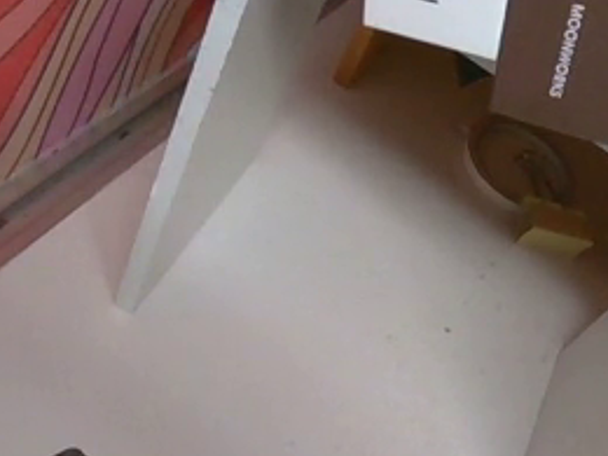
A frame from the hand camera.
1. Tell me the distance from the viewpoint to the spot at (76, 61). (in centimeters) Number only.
55.4
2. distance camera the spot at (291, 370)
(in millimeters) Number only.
507
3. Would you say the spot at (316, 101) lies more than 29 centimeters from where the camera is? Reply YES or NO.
YES.
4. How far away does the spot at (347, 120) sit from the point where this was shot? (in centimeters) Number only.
65.1
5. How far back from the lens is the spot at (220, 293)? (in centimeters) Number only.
52.3
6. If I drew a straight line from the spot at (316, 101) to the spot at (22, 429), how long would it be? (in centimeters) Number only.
31.5
